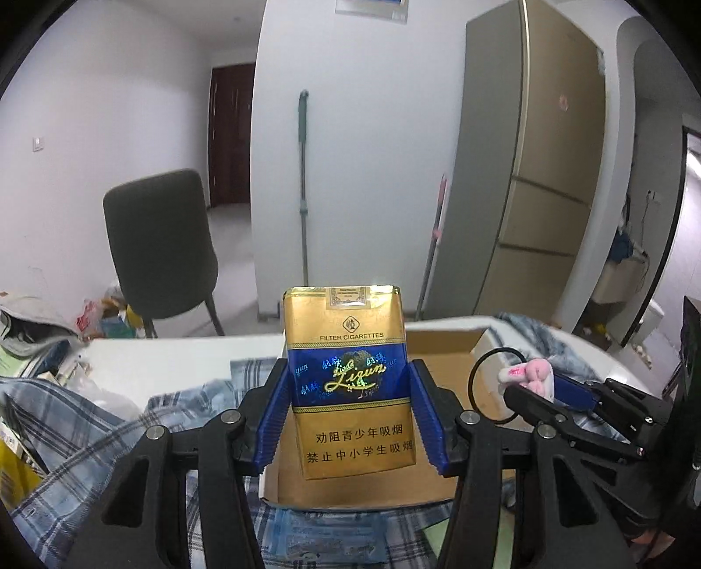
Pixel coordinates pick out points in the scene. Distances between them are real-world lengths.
distance from pixel (x=555, y=378) to pixel (x=239, y=225) - 3284 millimetres.
camera range to pixel (x=239, y=225) - 2946 millimetres.
distance from camera to pixel (x=555, y=378) - 154 millimetres.
pixel (x=453, y=385) vs pixel (x=322, y=311) closest - Pixel (x=322, y=311).
pixel (x=239, y=216) distance from lens - 3224 millimetres.
greater camera distance (pixel (x=176, y=233), pixel (x=353, y=423)) - Pixel (x=176, y=233).
